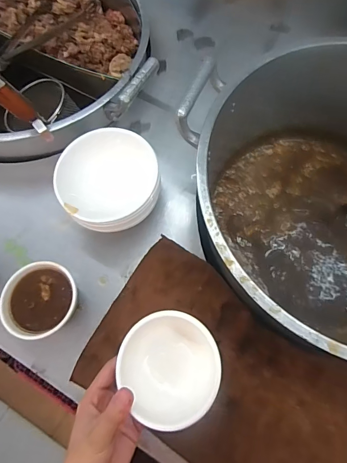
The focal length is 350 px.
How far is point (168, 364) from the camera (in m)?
0.333
